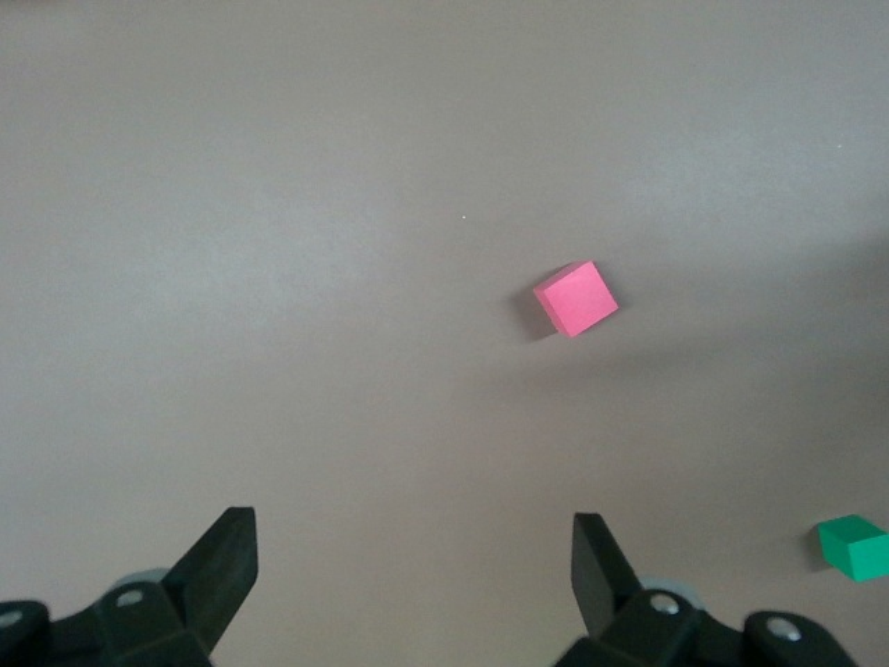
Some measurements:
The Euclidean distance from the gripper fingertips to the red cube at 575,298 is forty-four centimetres.
